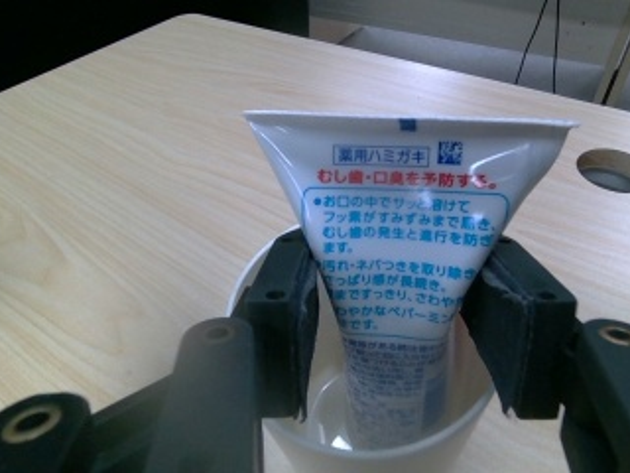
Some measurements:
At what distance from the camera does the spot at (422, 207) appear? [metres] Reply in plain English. Somewhere near 0.079 meters.
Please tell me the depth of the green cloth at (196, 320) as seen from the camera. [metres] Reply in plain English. This photo doesn't show any green cloth.
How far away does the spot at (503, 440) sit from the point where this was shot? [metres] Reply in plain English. About 0.175 meters.
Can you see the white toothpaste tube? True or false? true
